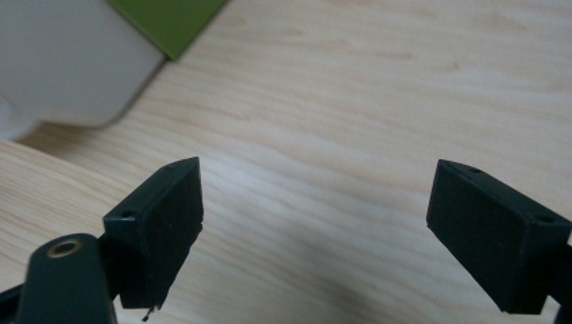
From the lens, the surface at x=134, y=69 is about 18.5 centimeters away.
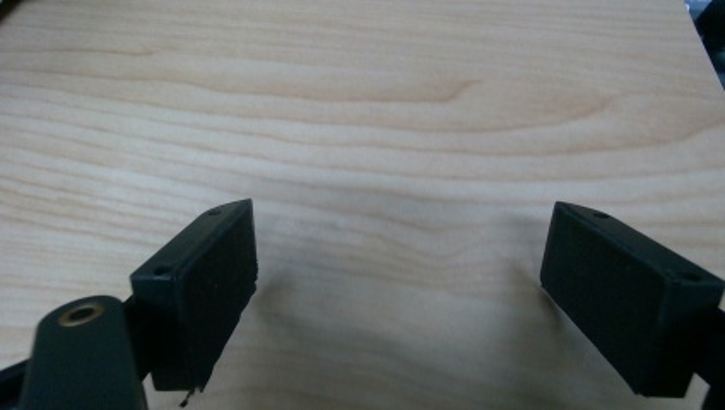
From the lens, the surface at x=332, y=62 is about 15.2 centimeters away.
